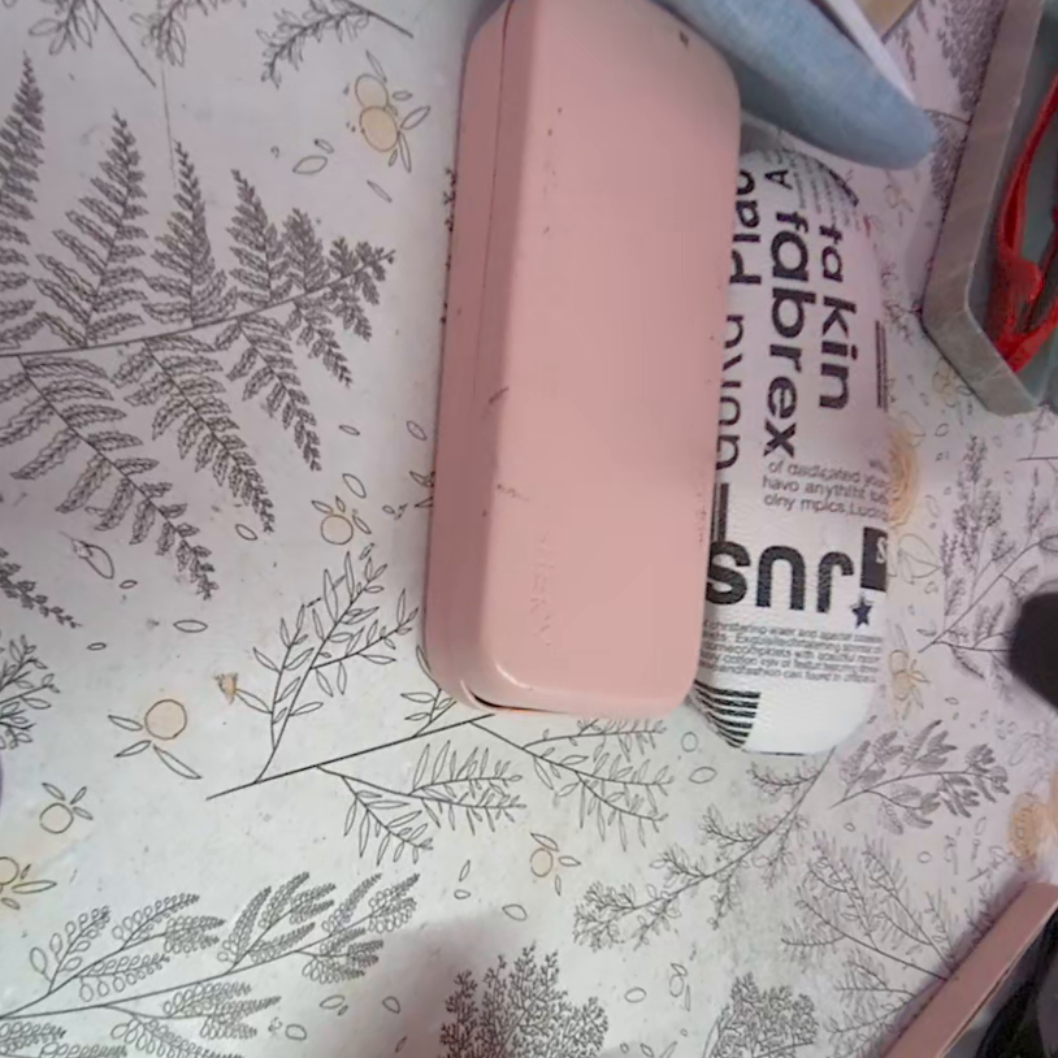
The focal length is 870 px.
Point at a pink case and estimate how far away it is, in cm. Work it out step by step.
Pixel: (595, 159)
Edge pixels: (446, 327), (717, 347)
Size in the image = sqrt((717 - 446)^2 + (347 - 327)^2) = 272 px
True size ≈ 7.0 cm
Depth = focal length * true size / size in the image = 870 * 7.0 / 272 = 22.4 cm
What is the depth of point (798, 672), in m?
0.237
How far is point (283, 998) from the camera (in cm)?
19.7
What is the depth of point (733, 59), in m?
0.222
